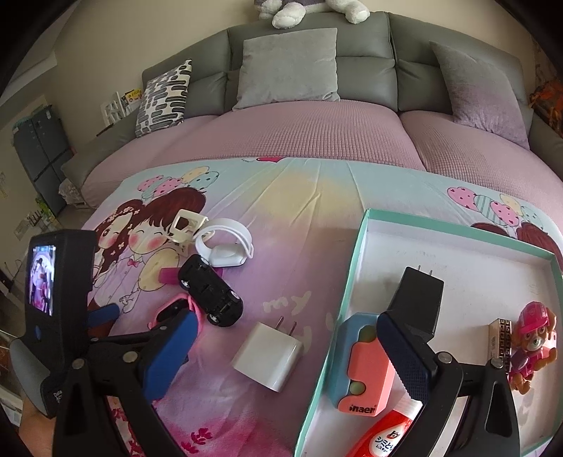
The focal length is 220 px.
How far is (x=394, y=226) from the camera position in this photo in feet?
0.657

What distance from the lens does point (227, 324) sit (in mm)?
178

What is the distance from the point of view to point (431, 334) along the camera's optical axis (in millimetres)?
115

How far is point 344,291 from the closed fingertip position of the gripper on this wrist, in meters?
0.048

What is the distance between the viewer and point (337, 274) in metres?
0.197

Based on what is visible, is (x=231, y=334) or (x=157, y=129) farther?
(x=157, y=129)

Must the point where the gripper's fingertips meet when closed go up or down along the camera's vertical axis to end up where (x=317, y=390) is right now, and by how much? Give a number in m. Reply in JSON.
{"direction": "down", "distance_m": 0.054}

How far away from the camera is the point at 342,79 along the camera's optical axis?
0.624 m

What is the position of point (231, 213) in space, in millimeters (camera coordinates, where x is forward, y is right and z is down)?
(276, -71, -45)

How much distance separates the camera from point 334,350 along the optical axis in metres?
0.129

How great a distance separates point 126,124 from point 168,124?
53.6cm

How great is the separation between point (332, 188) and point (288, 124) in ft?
1.044

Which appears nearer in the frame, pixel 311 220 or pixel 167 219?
pixel 311 220

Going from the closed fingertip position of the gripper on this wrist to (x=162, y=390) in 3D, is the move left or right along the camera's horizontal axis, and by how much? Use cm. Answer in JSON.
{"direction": "left", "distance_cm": 5.0}

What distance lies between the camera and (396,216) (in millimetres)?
194

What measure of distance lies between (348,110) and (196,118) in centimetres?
76.3

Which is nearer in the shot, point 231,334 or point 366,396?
point 366,396

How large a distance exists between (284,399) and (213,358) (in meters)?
0.070

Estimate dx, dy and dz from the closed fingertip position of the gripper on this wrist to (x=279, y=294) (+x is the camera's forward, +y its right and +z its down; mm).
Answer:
(66, -7, 6)

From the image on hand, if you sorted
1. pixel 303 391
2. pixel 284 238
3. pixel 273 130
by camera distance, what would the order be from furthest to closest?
pixel 273 130 → pixel 284 238 → pixel 303 391

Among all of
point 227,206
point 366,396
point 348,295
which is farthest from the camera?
point 227,206

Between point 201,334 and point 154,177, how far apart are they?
409mm

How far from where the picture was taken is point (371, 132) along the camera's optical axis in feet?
1.364

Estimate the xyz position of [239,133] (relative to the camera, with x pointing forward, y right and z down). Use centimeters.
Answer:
(50.7, -12.2, -30.3)

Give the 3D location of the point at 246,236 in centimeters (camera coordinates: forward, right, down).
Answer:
(21.0, -3.8, -1.2)

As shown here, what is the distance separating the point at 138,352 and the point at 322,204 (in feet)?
0.789

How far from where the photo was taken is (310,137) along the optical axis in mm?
426
